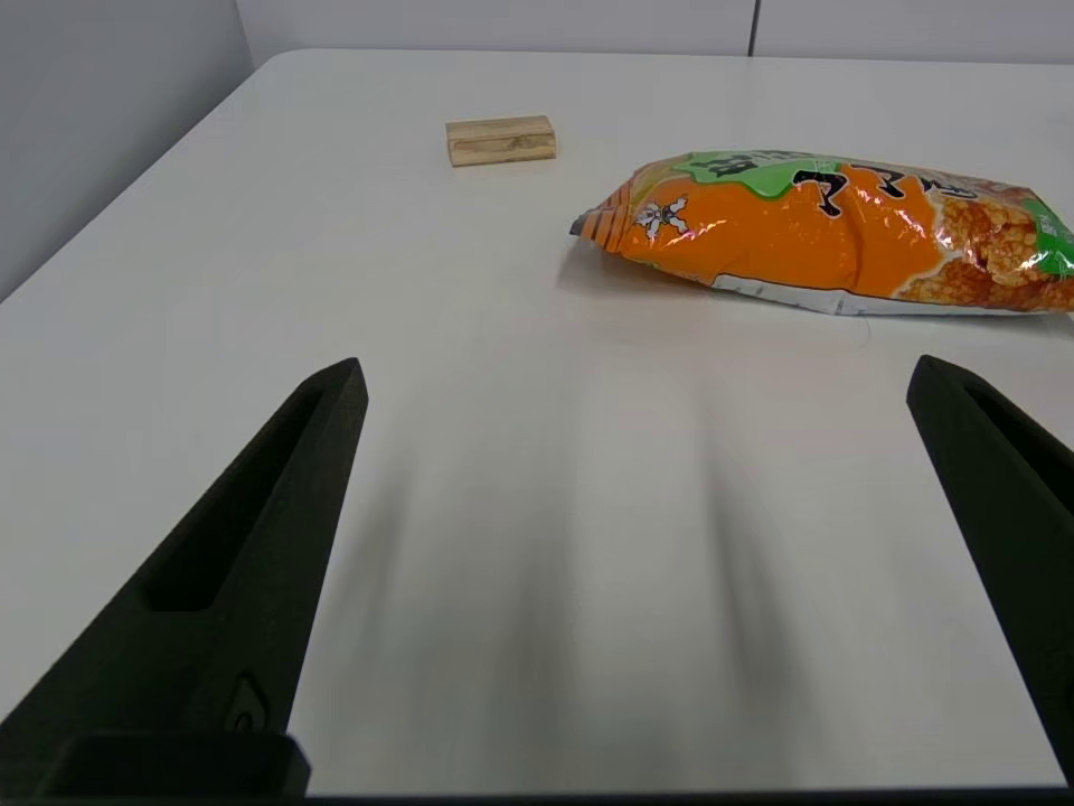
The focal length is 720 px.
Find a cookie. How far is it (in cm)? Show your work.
Pixel: (850, 236)
Edge pixels: (849, 315), (868, 161)
Size in the image = √((868 - 849)² + (315 - 161)²) = 155 px
True size ≈ 6.3 cm
Distance = focal length × true size / size in the image = 720 × 6.3 / 155 = 29.3 cm
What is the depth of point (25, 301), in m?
0.31
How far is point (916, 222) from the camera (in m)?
0.28
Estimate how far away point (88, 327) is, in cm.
29.9
